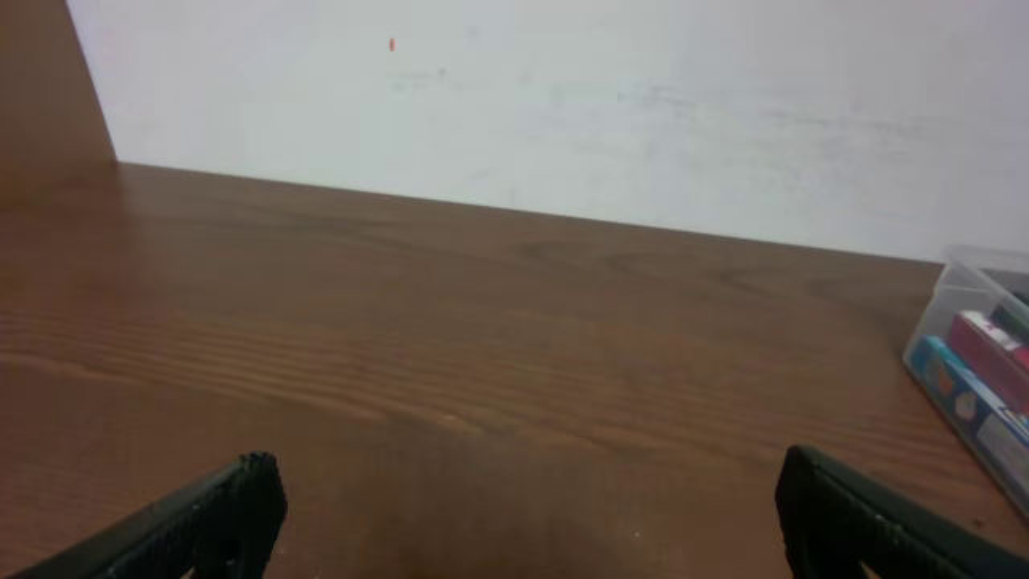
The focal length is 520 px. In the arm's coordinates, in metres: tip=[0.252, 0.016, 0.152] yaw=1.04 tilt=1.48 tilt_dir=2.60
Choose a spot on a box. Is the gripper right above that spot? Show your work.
Box: at (967, 351)
Going straight down, the gripper lands: below the image
Error right in the image: about 0.335 m
Error up in the image: about 0.230 m
Image right, in the arm's axes = (cos(yaw), sin(yaw)) = (cos(1.04), sin(1.04)) = (0.506, 0.862)
Image up, in the arm's axes = (-sin(yaw), cos(yaw)) = (-0.862, 0.506)
Move = error right * image right + error up * image up = 0.335 * (0.506, 0.862) + 0.230 * (-0.862, 0.506) = (-0.029, 0.405) m
Goal = tip + move = (0.252, 0.016) + (-0.029, 0.405) = (0.223, 0.421) m
Length of the move = sqrt((-0.029)^2 + 0.405^2) = 0.406 m
Lined up (within 0.02 m)? 0.406 >= 0.02, so no
